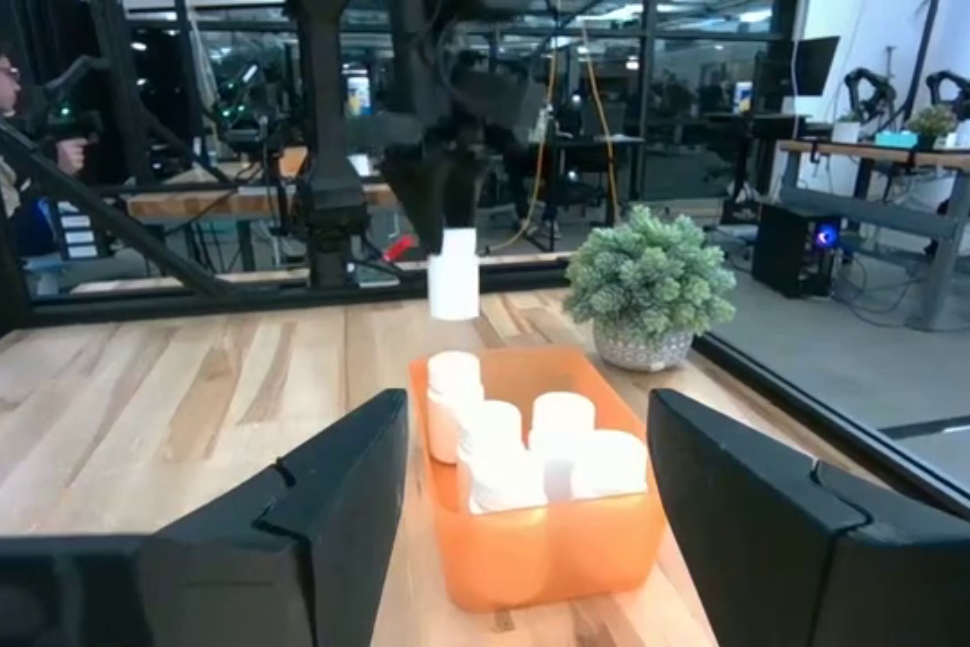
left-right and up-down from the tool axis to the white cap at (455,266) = left by 1.3 inches, down by 2.6 inches
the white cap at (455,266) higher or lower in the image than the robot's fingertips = higher
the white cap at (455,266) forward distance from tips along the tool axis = 14.1 inches
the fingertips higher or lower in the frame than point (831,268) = lower
